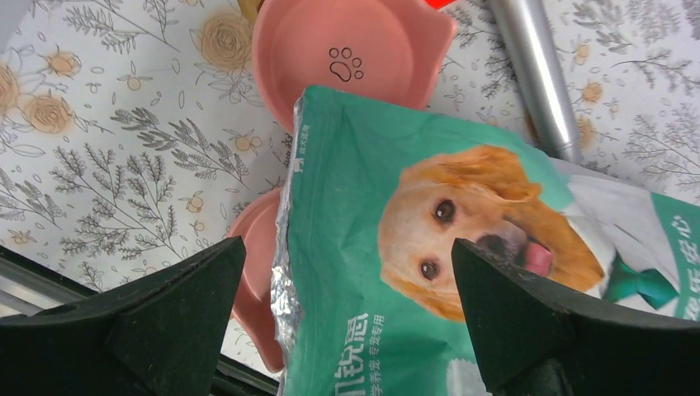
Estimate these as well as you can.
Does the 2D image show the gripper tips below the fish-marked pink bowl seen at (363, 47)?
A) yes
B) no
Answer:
A
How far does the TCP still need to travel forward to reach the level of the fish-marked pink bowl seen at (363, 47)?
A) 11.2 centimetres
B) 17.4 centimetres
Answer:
B
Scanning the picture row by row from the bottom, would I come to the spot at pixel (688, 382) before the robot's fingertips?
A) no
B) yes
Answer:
B
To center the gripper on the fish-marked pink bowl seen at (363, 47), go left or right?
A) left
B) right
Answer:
B
